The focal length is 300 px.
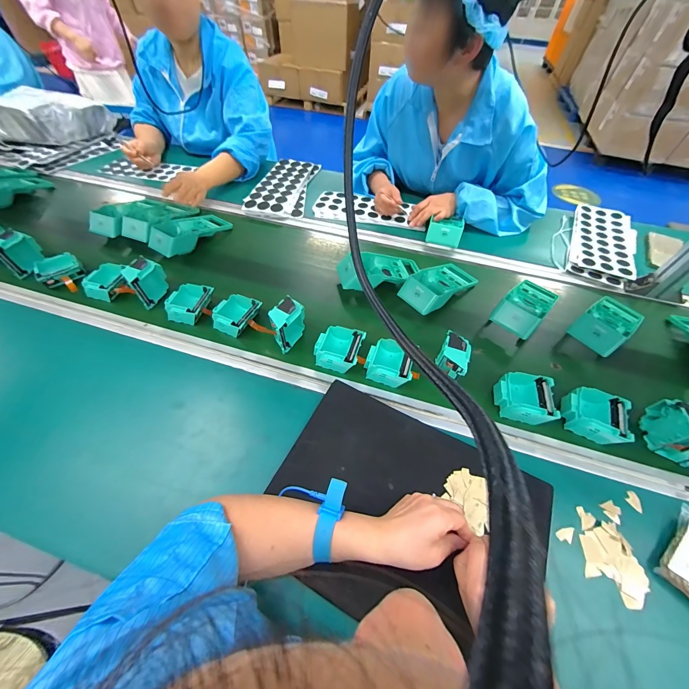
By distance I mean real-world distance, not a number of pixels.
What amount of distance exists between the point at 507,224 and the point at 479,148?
0.199 meters

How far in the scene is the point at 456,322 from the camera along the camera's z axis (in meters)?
0.613

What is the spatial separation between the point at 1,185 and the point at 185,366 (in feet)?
3.087

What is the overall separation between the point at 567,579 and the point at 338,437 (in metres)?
0.327

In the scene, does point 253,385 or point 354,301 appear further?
point 354,301

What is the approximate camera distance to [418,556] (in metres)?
0.306

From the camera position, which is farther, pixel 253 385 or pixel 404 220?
pixel 404 220

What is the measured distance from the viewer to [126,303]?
621 mm

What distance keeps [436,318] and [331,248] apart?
313mm

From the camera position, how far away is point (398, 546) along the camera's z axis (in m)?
0.310

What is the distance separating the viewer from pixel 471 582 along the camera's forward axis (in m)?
0.291

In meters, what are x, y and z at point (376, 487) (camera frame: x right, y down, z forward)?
(0.043, 0.195, 0.404)

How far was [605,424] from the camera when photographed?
44.6 cm

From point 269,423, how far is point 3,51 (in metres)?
2.070

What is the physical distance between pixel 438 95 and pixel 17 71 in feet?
6.159

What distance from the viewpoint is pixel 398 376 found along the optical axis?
488mm

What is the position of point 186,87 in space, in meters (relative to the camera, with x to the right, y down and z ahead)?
(-0.513, -0.835, 0.962)

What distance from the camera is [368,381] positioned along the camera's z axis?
1.701 ft

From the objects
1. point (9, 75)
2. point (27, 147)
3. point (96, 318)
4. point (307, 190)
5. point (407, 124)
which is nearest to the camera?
point (96, 318)

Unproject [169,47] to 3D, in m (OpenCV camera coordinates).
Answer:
(-0.537, -0.914, 0.911)

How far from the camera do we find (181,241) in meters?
0.675

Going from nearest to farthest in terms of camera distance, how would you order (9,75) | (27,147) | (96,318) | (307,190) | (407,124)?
(96,318), (407,124), (307,190), (27,147), (9,75)

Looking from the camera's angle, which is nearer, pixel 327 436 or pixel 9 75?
pixel 327 436
